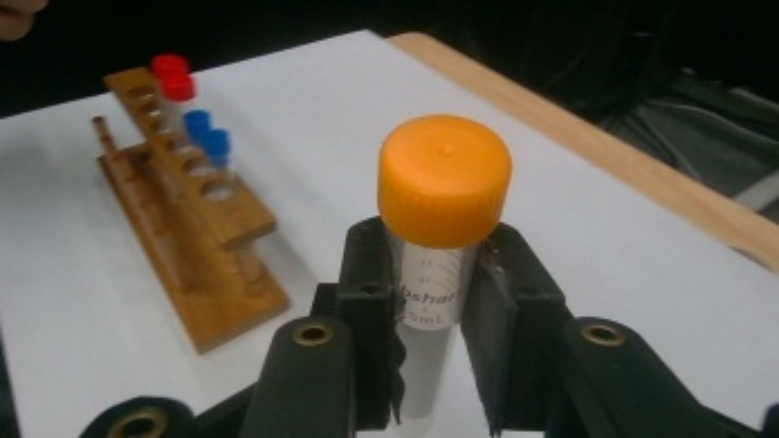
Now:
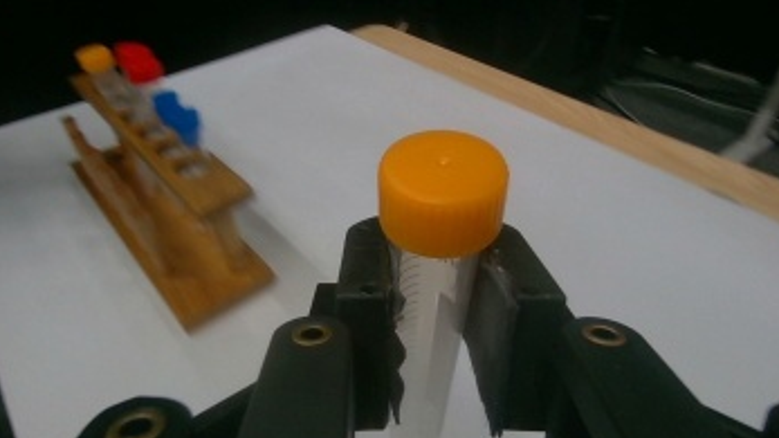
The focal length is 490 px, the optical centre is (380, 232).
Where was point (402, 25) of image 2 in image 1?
[438, 25]
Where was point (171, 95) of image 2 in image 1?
[203, 114]
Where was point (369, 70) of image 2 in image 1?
[402, 84]
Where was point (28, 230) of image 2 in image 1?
[50, 224]
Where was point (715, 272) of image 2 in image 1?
[737, 343]
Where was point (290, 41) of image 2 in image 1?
[325, 44]
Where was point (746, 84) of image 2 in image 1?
out of view
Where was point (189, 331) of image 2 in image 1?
[200, 350]
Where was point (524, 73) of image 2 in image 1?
[557, 85]
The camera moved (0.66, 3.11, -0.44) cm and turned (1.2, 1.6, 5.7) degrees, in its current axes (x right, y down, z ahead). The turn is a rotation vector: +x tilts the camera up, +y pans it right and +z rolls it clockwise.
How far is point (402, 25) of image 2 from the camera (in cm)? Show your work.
Same point in image 1: (438, 25)
Lens distortion: small
With the camera's turn undone = (438, 25) rotated by (-1.2, -1.6, -5.7) degrees = (404, 33)
Shift in y = 33 - 25 = 8 px, too small to triangulate
Depth by eye ≈ 173.0 cm
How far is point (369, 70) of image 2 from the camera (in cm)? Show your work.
Same point in image 1: (402, 84)
Lens distortion: small
With the camera's turn undone = (402, 84) rotated by (-1.2, -1.6, -5.7) degrees = (374, 94)
Shift in y = 94 - 70 = 24 px
Pixels from centre = 94 - 232 = -138 px
Depth = (focal length * move down - pixels from centre * move ahead) / shift = (490 * 3.11 - (-138) * (-0.44)) / 24 = (1523.9 - 60.72) / 24 = 1463.18 / 24 = 61.0 cm
